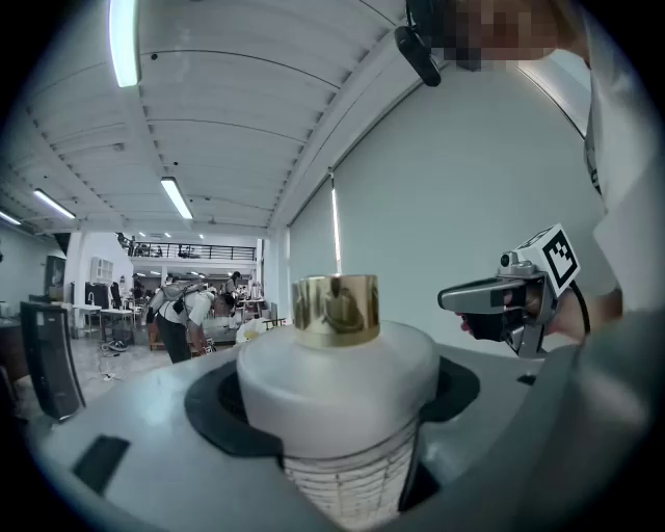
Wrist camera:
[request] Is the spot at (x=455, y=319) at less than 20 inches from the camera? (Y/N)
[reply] N
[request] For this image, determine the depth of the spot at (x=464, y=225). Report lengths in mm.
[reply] 619 millimetres
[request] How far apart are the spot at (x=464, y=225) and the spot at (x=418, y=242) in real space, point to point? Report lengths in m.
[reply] 0.276 metres
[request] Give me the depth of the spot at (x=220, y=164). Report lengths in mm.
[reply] 1615 millimetres
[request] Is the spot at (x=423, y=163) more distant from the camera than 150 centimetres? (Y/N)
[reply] N
